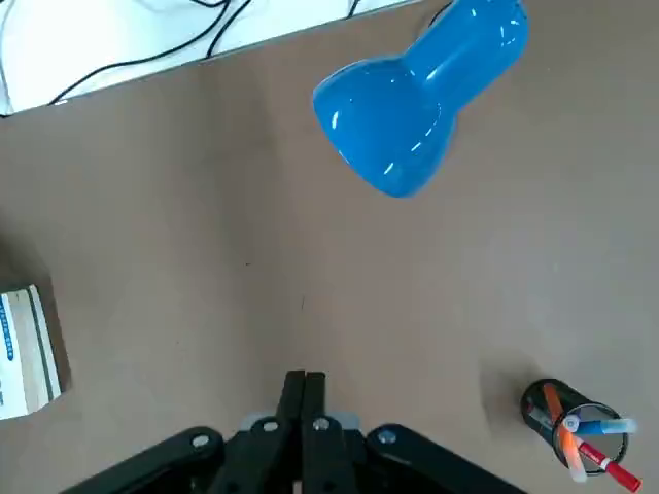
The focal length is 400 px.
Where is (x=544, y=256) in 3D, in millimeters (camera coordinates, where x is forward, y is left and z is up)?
(565, -304, -11)

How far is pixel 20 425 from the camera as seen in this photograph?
590 mm

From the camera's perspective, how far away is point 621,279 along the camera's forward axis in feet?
1.847

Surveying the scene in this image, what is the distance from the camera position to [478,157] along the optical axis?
563 mm

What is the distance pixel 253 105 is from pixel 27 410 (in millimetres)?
520

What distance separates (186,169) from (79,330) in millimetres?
287

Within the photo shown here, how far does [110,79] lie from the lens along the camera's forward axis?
1.900 ft

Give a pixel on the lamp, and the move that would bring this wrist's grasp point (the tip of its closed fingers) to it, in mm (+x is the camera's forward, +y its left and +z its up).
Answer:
(422, 98), offset (102, -68, 152)

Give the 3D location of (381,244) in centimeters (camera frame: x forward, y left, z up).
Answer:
(57.0, -7.2, 0.6)

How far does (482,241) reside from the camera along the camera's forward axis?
566mm

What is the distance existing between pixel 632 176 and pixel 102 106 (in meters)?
0.767

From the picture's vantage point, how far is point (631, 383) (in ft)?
1.861

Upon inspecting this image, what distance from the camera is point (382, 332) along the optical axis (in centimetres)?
57.3

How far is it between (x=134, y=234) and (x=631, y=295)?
72.1 centimetres

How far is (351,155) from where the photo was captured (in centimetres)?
26.4

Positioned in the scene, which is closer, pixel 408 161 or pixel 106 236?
pixel 408 161

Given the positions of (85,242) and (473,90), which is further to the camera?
(85,242)

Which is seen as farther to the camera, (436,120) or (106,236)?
(106,236)
